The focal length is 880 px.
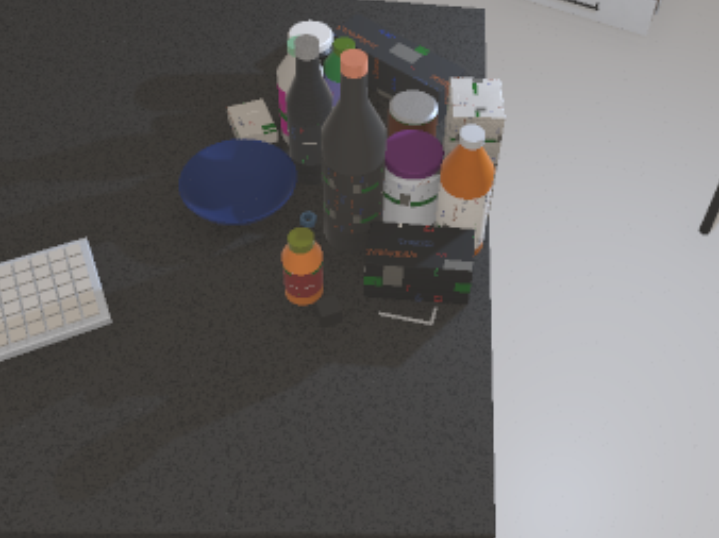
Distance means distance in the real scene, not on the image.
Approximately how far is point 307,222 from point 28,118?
1.443 ft

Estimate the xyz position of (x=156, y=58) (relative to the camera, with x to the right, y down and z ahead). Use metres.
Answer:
(-0.310, -0.327, 1.408)

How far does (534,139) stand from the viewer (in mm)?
2365

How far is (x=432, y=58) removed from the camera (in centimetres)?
131.3

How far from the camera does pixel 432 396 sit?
1059mm

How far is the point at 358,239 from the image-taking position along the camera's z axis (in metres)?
1.161

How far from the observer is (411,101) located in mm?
1180

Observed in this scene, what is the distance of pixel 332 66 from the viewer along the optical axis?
125.8cm

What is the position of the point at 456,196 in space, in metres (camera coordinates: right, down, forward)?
(0.117, -0.087, 1.076)

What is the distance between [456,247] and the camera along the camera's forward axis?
3.598 feet

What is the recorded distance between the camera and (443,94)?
1284mm
